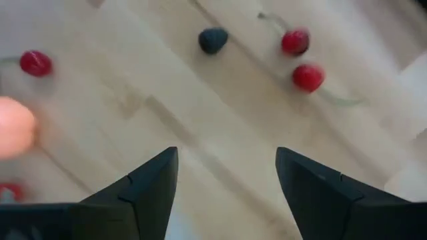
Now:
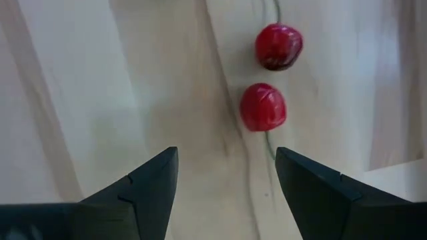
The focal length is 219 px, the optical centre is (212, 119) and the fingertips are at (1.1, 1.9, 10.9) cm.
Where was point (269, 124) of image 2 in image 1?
[316, 84]
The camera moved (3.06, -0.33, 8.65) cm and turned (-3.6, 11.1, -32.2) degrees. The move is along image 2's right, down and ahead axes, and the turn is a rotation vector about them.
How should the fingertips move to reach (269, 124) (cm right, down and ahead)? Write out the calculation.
Same point in image 1: (316, 84)
Lens distortion: small
Corrected for the turn = (316, 84) rotated by (3.6, -11.1, 32.2) degrees = (276, 119)
Shift in x = 276 - 269 = 7 px, too small to triangulate
Estimated depth ≈ 11.2 cm
Right of the camera = (x - centre x) × depth / focal length = (269 - 212) × 11.2 / 219 = 2.9 cm
Down from the camera = (y - centre y) × depth / focal length = (124 - 119) × 11.2 / 219 = 0.3 cm
Offset = (right, down, depth) - fingertips = (2.9, 0.3, 11.2) - (1.1, 1.9, 10.9) = (1.8, -1.6, 0.3) cm
Between the fingers? maybe
